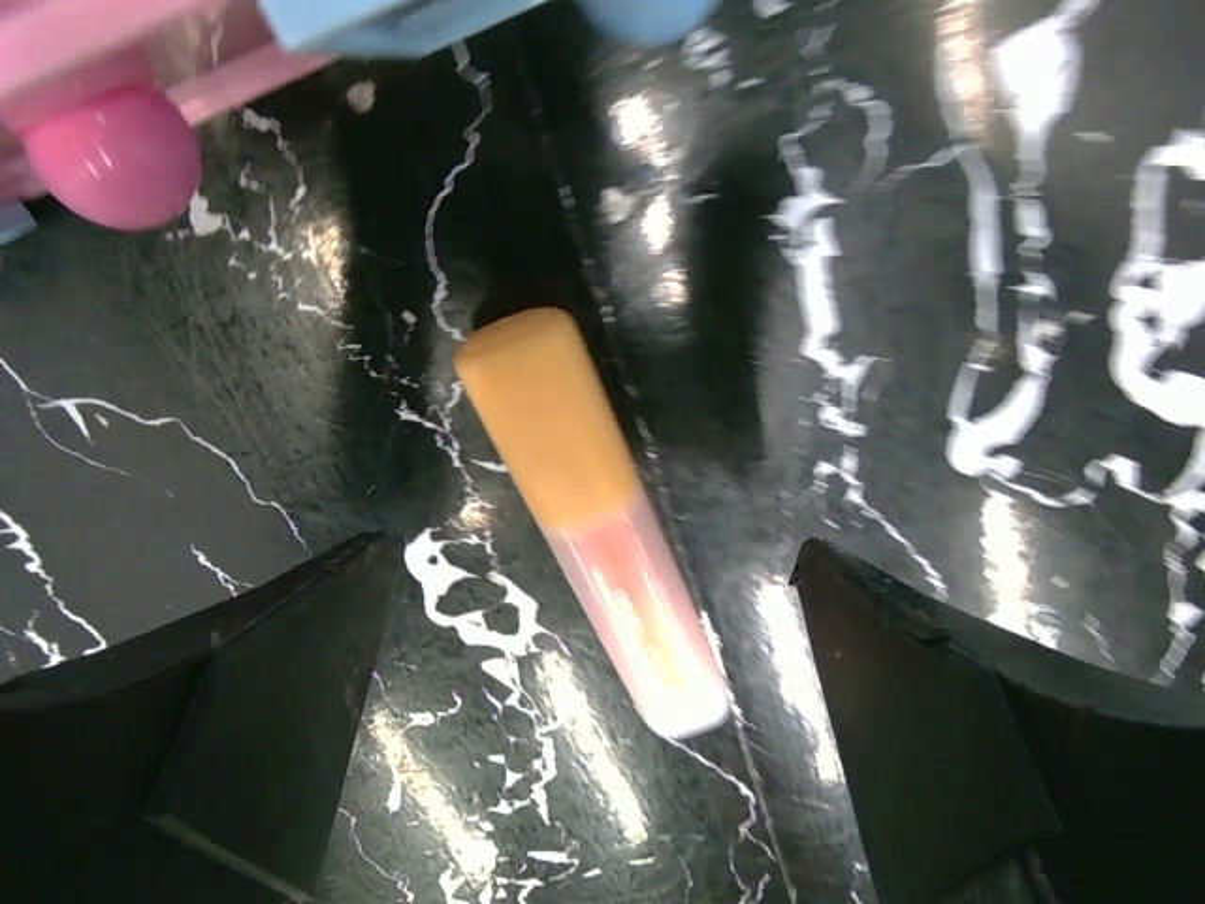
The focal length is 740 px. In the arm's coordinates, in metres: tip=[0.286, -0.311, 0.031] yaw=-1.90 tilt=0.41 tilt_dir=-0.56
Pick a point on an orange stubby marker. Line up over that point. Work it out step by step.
Orange stubby marker: pixel (588, 520)
Where the gripper would land: (593, 540)
Offset right in the image: about -0.001 m
Offset up in the image: about 0.005 m
Image right, in the arm's axes = (cos(yaw), sin(yaw)) = (cos(-1.90), sin(-1.90)) = (-0.323, -0.946)
Image up, in the arm's axes = (-sin(yaw), cos(yaw)) = (0.946, -0.323)
Move = offset right * image right + offset up * image up = -0.001 * (-0.323, -0.946) + 0.005 * (0.946, -0.323) = (0.005, -0.001) m
Target = tip + move = (0.286, -0.311) + (0.005, -0.001) = (0.291, -0.312) m
Length of the move = sqrt(0.005^2 + (-0.001)^2) = 0.005 m
Lined up before moving (within 0.02 m)? 0.005 < 0.02, so yes
